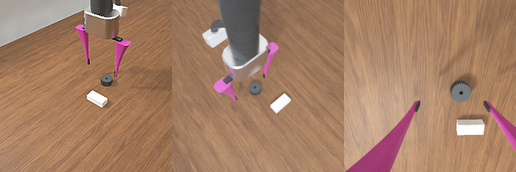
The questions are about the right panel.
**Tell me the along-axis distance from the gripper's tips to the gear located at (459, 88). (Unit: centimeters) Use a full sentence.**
The gear located at (459, 88) lies ahead of the gripper tips, along the gripper axis, by 2.4 cm.

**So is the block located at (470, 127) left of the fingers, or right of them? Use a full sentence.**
In this image, the block located at (470, 127) sits on the gripper's right.

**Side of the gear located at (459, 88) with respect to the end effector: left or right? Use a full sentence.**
To bring the tool in line with the gear located at (459, 88), nudge it right.

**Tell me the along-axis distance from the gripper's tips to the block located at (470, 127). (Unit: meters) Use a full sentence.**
Ignoring sideways offset, the block located at (470, 127) is ahead of the fingertips along the gripper's pointing direction by 0.022 m.

